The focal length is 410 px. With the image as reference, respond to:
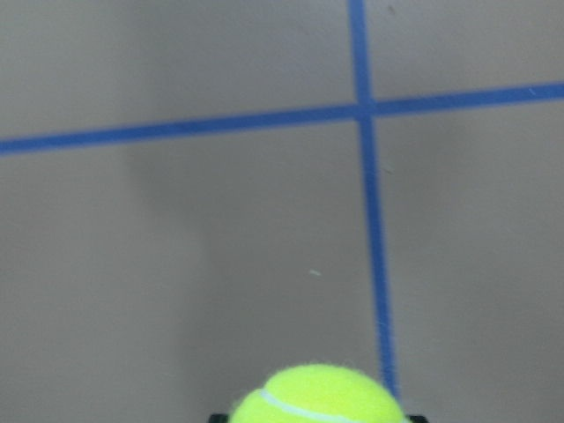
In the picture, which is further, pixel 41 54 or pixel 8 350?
pixel 8 350

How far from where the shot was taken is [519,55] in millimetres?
239

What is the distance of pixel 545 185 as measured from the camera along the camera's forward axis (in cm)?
24.3

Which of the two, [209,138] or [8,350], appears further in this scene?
[8,350]

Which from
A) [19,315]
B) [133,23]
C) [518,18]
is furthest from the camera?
[19,315]

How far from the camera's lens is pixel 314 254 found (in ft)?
0.853

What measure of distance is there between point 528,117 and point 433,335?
14.4cm

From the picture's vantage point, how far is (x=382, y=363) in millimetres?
261

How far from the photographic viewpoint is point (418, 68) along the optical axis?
0.804ft

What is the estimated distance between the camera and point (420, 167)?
0.249m

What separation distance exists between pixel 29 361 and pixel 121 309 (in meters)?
0.080

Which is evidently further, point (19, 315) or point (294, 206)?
point (19, 315)

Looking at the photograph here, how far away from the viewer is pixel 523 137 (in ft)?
0.795

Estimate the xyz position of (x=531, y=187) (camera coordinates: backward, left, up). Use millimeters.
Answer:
(-244, -150, 14)

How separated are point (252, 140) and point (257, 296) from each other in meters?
0.101

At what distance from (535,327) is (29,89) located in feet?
1.176

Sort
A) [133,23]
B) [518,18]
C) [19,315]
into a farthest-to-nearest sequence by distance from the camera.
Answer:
[19,315] > [133,23] > [518,18]

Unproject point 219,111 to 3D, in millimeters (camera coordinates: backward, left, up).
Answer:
(-259, 40, 63)

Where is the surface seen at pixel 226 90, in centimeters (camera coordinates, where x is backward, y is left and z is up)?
(-25.7, 3.5, 7.6)

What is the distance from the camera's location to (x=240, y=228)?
26.3 cm

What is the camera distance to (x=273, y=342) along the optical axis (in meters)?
0.267

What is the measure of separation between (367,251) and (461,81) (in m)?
0.117

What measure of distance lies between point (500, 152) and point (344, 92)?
0.330ft
